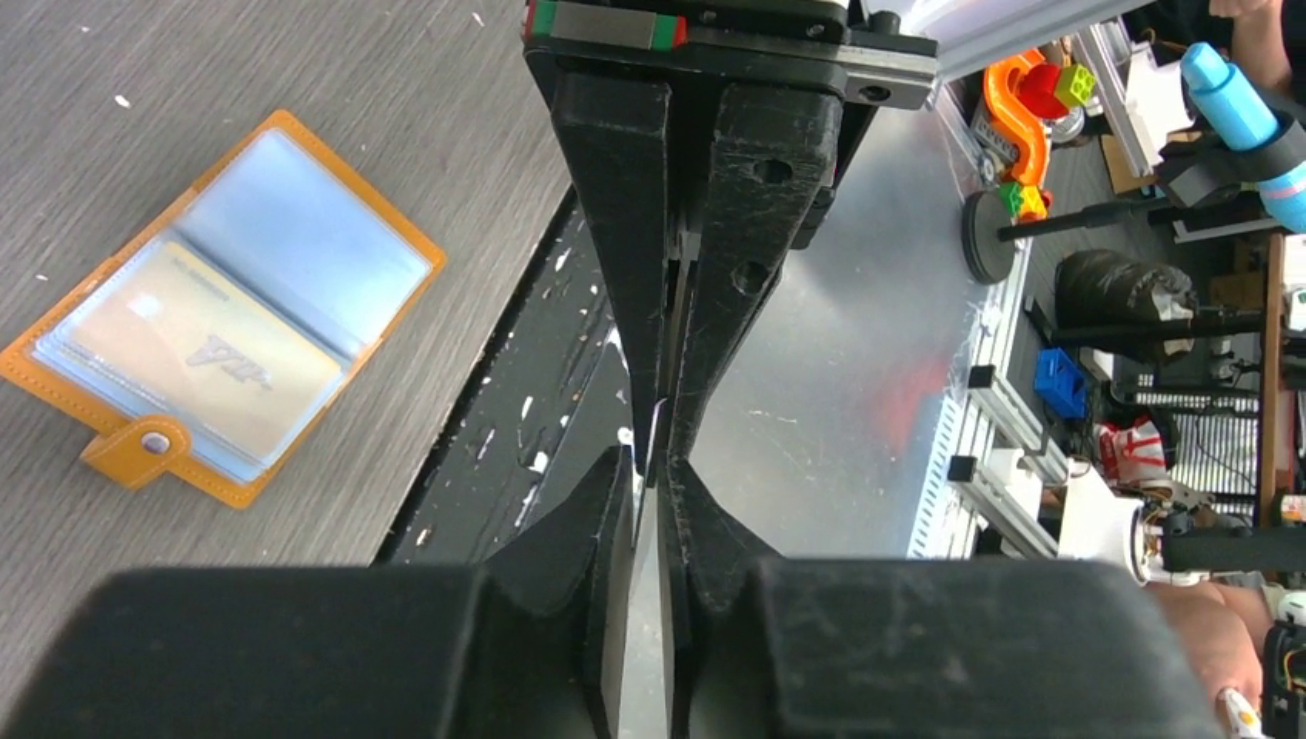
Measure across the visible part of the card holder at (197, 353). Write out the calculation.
Physical span ≈ 16.9 cm
Edge pixels: (91, 464), (357, 175)
Span in pixels = √((357 − 91)² + (464 − 175)²) = 393 px
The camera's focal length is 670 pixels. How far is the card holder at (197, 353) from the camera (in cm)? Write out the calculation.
Distance = focal length × physical span ÷ span in pixels = 670 × 16.9 ÷ 393 = 28.8 cm
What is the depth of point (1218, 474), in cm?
313.5
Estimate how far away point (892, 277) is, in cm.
65.8
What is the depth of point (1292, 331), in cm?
226.8
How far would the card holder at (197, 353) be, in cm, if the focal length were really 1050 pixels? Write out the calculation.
Distance = focal length × physical span ÷ span in pixels = 1050 × 16.9 ÷ 393 = 45.2 cm
